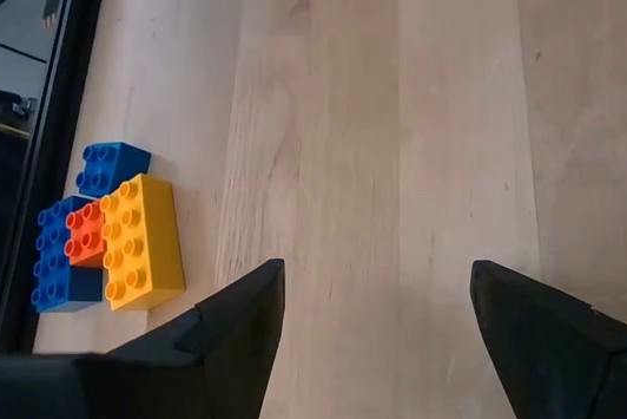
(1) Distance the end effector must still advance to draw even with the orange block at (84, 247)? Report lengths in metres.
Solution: 0.088 m
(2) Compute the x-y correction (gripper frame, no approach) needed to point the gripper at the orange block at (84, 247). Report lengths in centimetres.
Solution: Left by 15.0 cm and down by 3.0 cm
